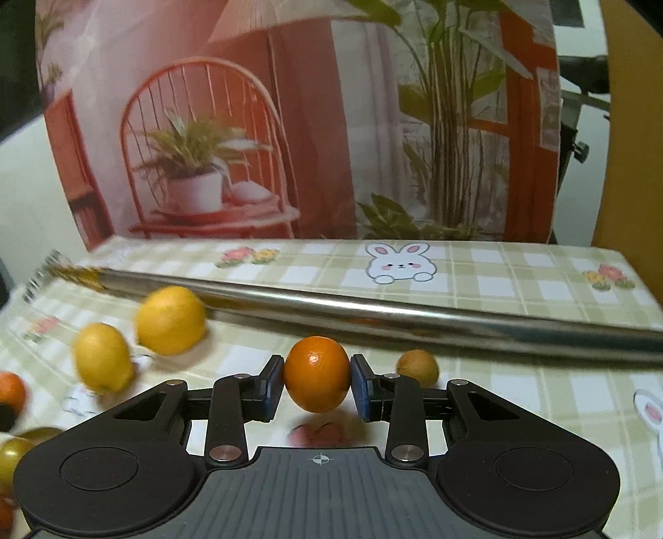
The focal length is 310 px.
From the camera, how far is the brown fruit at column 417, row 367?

173mm

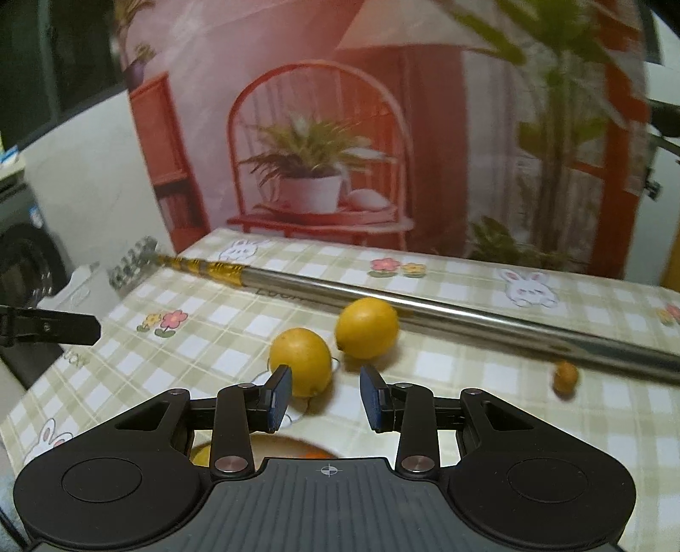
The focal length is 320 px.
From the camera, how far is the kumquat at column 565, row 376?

212mm

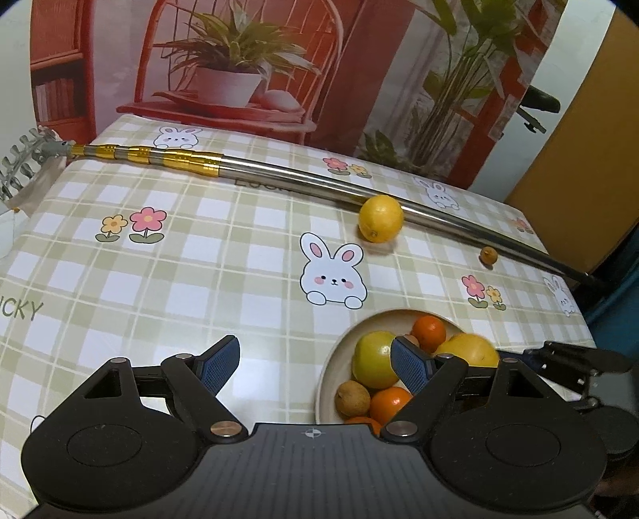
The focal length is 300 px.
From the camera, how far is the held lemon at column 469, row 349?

175mm

